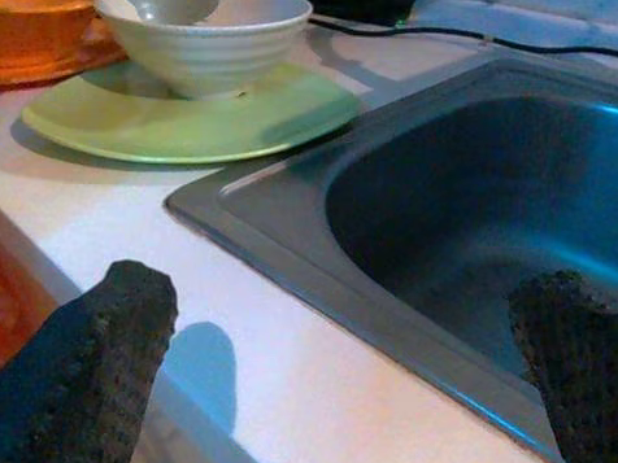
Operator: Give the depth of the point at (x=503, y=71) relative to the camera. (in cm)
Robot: The camera is 49.9cm from the point at (x=503, y=71).
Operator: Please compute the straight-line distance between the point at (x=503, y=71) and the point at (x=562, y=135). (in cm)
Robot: Approximately 8.4cm.
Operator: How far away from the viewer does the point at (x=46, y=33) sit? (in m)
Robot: Roughly 0.428m.
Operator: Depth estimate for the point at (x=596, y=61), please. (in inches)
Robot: Maybe 20.5in.
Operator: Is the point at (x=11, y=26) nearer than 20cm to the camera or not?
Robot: no
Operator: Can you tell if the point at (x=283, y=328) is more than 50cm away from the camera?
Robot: no
